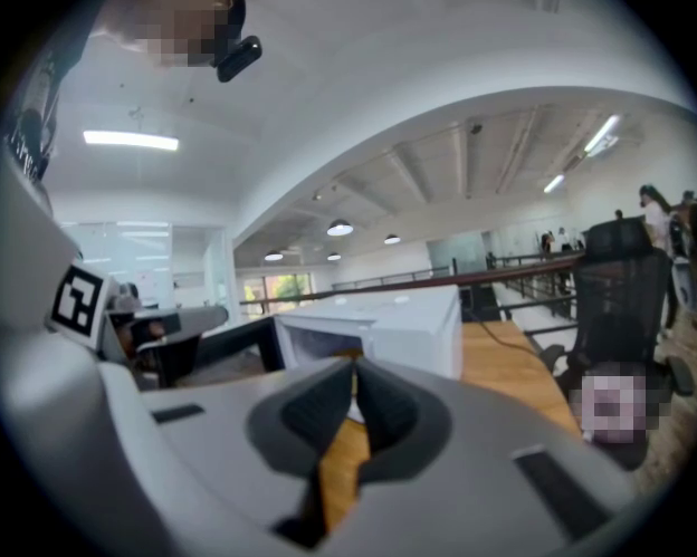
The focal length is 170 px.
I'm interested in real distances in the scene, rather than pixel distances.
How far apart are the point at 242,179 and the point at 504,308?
13.353 feet

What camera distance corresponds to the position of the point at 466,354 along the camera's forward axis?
0.479 m

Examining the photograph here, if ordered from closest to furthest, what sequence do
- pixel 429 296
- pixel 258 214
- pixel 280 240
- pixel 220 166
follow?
pixel 429 296, pixel 258 214, pixel 220 166, pixel 280 240

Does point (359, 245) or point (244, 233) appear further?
point (359, 245)

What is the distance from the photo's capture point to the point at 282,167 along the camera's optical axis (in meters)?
1.797

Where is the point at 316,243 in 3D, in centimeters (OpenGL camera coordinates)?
(-131.3, 142.4, -675.1)

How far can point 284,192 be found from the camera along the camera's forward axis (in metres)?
1.749

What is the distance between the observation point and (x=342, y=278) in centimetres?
700.5

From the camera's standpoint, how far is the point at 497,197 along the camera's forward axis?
4162 mm

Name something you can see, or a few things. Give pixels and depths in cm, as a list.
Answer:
- microwave (406, 320): 20.8 cm

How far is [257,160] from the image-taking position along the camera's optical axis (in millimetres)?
2246

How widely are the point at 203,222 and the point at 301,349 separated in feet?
10.714

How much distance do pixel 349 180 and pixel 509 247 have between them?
5613 millimetres

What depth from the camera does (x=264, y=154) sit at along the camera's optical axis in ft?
6.907

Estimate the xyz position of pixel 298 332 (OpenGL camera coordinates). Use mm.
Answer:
(-149, -161, -482)

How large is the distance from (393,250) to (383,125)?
518.9 centimetres

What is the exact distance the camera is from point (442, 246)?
18.159 feet

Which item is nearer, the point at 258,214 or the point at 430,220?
the point at 258,214
